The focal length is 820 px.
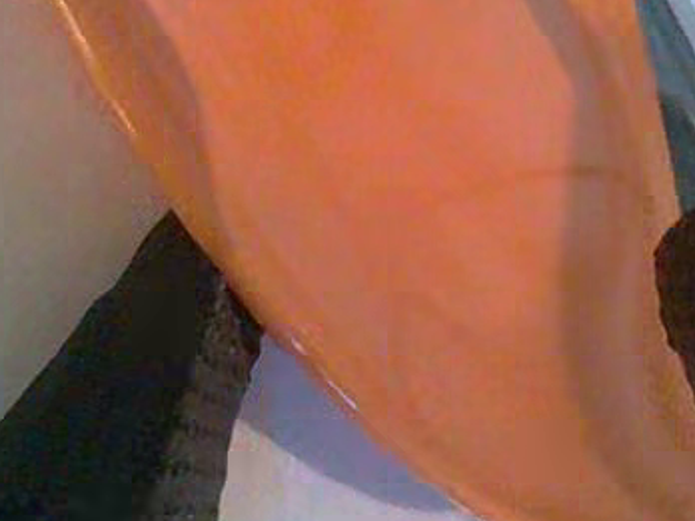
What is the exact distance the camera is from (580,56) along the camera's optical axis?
223mm

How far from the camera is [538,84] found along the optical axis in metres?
0.203

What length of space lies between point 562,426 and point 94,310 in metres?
0.091

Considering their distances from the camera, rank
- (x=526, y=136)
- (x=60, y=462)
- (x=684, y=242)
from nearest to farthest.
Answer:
(x=60, y=462)
(x=684, y=242)
(x=526, y=136)

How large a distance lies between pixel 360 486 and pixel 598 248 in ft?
0.321

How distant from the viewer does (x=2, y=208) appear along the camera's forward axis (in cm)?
8.5

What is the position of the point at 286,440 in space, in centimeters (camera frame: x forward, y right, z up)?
(10.3, -0.7, -2.2)

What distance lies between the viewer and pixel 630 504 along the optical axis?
0.138 metres

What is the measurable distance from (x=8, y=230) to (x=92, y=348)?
0.89 inches

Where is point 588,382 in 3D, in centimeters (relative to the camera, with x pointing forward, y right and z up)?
(15.2, 4.5, -2.3)

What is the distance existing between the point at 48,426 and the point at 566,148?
6.39 inches

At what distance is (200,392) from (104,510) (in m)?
0.014

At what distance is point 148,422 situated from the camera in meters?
0.066

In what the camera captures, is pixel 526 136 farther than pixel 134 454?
Yes

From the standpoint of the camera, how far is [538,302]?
156mm

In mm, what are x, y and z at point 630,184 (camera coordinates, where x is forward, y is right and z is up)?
(215, 76, 20)

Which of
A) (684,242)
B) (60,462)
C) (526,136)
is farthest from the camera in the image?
(526,136)

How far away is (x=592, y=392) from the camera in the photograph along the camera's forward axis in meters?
0.151

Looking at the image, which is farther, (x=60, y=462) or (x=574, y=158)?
(x=574, y=158)

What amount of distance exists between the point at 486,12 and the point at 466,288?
0.290 feet

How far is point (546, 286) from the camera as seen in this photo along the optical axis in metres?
0.161

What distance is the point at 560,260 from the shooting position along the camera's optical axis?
171 mm
